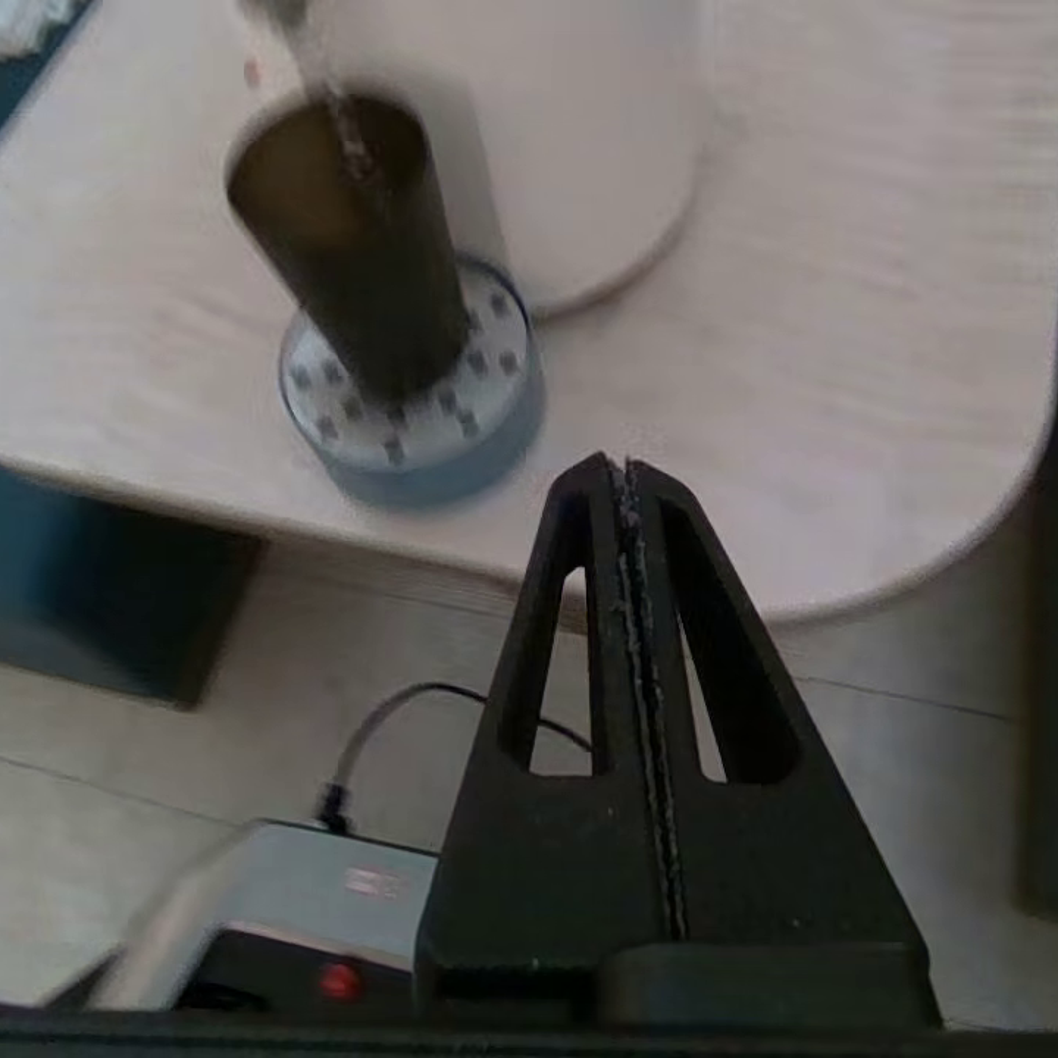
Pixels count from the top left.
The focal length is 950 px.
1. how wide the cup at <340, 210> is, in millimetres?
65 mm
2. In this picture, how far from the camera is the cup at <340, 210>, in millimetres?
342 mm
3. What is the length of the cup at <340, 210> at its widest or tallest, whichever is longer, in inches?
4.6 in
